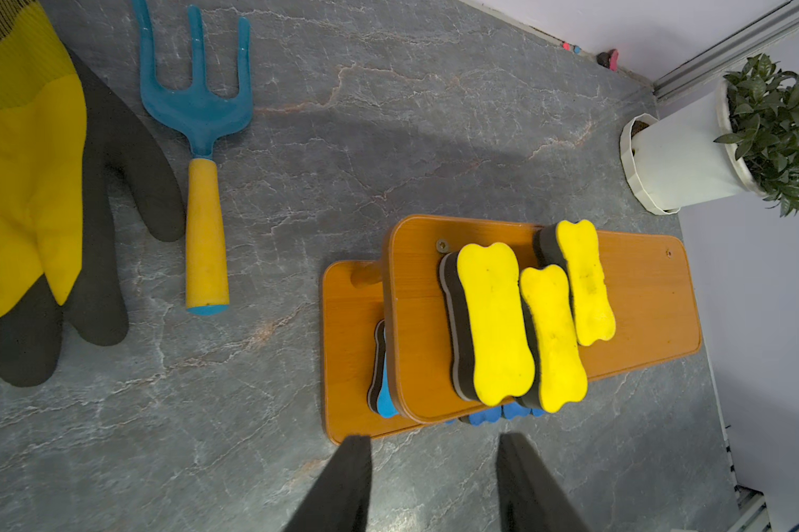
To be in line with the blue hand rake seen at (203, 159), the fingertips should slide 15.9 centimetres left.
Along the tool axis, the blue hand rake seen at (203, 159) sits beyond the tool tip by 19.0 centimetres.
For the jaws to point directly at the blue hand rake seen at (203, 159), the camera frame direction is up.
